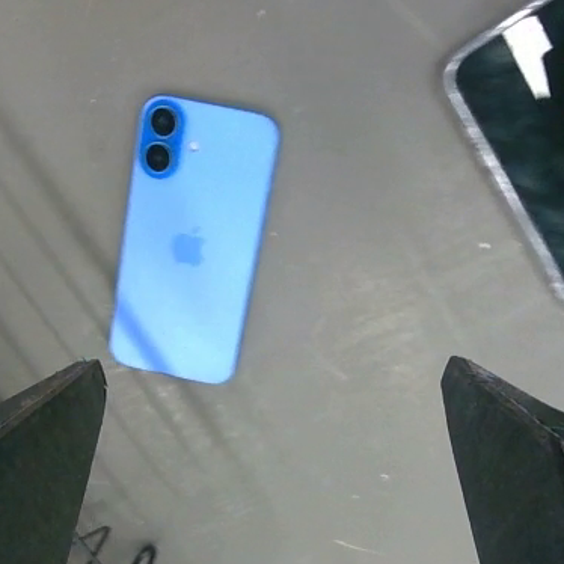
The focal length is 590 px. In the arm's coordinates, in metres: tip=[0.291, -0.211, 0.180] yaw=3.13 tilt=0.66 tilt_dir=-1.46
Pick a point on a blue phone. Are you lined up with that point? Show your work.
Blue phone: pixel (204, 162)
Spot straight below the gripper: (304, 265)
Error right in the picture ≈ -0.051 m
Error up in the picture ≈ 0.054 m
Picture right, in the arm's axes = (cos(yaw), sin(yaw)) = (cos(3.13), sin(3.13)) = (-1.000, 0.012)
Picture up, in the arm's axes = (-sin(yaw), cos(yaw)) = (-0.012, -1.000)
Move = error right × picture right + error up × picture up = -0.051 × (-1.000, 0.012) + 0.054 × (-0.012, -1.000) = (0.050, -0.055) m
Goal = tip + move = (0.291, -0.211) + (0.050, -0.055) = (0.341, -0.266) m
Distance to move = √(0.050² + (-0.055)²) = 0.074 m
Lined up (within 0.02 m)? 0.074 ≥ 0.02, so no
